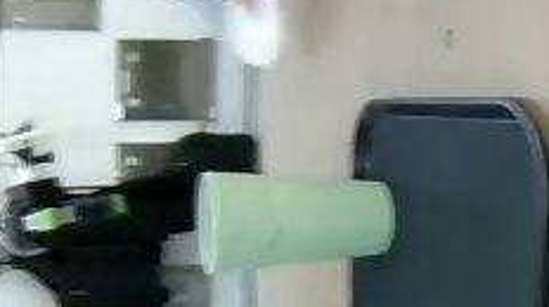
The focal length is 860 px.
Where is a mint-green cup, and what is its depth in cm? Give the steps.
Location: (256, 220)
Edges: (295, 180), (295, 263)
Size in pixels = 263 − 180 = 83 px
True size ≈ 7.0 cm
Depth = focal length × true size ÷ size in pixels = 860 × 7.0 ÷ 83 = 72.5 cm
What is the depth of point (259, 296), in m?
4.53
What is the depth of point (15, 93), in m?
3.98
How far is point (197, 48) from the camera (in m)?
4.29
